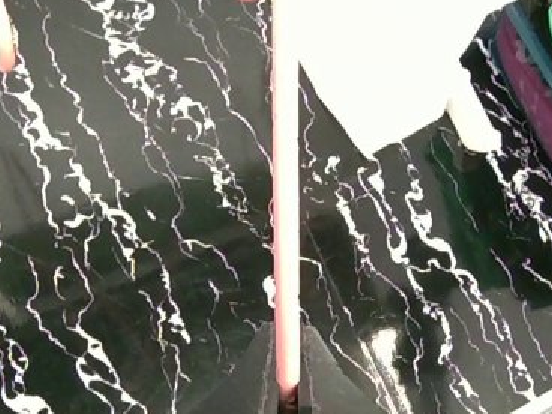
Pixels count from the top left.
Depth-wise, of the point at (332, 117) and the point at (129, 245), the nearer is the point at (129, 245).
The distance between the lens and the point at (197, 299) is 493 millimeters.
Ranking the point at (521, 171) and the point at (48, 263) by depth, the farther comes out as the point at (521, 171).
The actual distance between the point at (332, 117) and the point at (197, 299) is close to 236 millimeters.
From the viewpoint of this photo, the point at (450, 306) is 549 millimeters away.
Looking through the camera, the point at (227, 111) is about 576 millimeters away.
